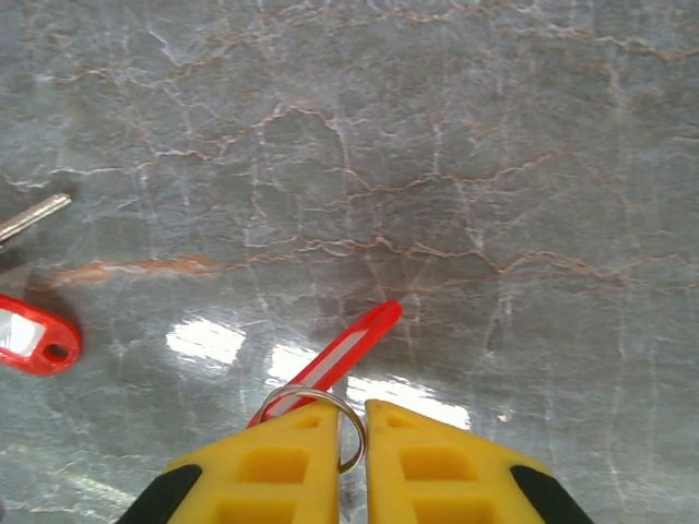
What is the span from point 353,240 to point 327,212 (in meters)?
0.011

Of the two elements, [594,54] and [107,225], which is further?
[107,225]

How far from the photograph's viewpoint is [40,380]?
0.138 metres

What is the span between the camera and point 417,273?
0.116 m

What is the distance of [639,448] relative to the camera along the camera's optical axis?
4.56 inches

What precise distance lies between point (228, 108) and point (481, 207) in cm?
7.3

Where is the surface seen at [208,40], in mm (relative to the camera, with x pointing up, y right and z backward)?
(58, -39, -113)

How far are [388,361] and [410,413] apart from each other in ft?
0.128

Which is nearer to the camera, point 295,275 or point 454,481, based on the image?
point 454,481

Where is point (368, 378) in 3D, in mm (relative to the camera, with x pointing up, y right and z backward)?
(-34, 4, -123)

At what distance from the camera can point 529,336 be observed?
4.52 inches

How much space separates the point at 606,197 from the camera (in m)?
0.107

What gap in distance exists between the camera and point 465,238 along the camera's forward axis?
113 mm

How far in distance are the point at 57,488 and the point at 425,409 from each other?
0.128 metres

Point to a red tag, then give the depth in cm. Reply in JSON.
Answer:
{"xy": [341, 353], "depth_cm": 10.9}

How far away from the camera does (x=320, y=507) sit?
0.181 feet

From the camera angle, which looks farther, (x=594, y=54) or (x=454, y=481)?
(x=594, y=54)

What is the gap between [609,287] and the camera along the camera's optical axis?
0.110 m

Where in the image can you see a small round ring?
[362, 433]

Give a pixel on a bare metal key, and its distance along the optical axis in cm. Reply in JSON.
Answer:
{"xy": [33, 216], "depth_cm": 12.8}
